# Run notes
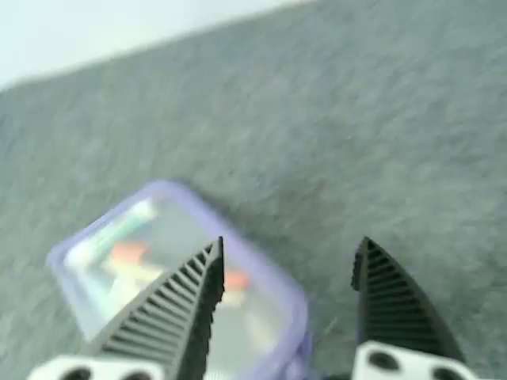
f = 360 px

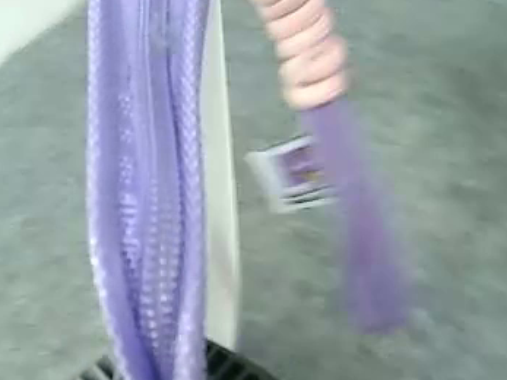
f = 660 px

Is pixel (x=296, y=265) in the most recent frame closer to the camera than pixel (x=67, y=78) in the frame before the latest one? yep
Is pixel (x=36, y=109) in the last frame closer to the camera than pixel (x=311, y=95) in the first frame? nope
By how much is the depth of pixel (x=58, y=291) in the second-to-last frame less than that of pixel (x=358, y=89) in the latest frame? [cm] 10.2 cm
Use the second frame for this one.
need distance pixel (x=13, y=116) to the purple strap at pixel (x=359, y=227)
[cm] 27.7 cm
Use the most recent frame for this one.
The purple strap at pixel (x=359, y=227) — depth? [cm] 34.3 cm
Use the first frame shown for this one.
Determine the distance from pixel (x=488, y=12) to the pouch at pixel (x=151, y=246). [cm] 48.3 cm
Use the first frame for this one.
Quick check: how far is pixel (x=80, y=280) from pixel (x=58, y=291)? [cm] 1.9 cm
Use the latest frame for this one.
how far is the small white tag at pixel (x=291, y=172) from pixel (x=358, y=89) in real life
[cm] 7.6 cm
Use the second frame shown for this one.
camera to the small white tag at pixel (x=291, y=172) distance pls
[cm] 38.0 cm
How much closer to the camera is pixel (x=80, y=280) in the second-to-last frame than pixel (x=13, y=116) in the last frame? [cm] 16.0 cm
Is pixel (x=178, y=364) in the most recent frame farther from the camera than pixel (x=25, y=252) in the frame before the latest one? nope
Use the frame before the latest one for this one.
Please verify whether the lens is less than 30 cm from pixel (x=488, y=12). nope
